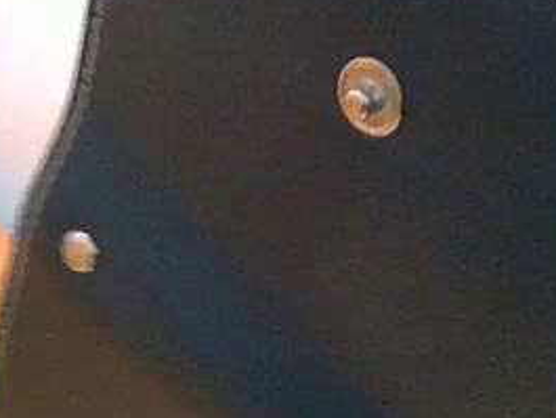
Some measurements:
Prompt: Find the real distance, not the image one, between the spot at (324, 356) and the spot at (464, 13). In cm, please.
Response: Around 4.8 centimetres.

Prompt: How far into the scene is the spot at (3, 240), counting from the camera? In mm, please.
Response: Around 812 millimetres.

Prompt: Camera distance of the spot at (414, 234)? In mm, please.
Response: Around 94 millimetres.

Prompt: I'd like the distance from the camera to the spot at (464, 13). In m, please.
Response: Around 0.082 metres.

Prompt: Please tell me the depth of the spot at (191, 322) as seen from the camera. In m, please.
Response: Around 0.116 metres.

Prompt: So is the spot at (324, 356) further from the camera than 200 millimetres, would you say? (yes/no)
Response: No.

